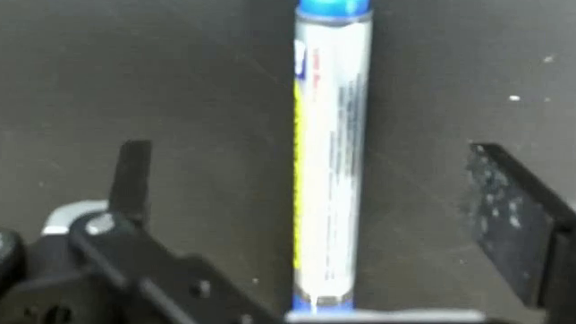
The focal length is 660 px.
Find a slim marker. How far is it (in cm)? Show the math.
Position in the image: (331, 148)
Edge pixels: (295, 143), (363, 148)
Size in the image = √((363 - 295)² + (148 - 143)²) = 68 px
Actual size ≈ 1.8 cm
Distance = focal length · actual size / size in the image = 660 · 1.8 / 68 = 17.5 cm
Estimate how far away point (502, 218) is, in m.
0.143
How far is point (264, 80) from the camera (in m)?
0.185
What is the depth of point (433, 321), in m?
0.097
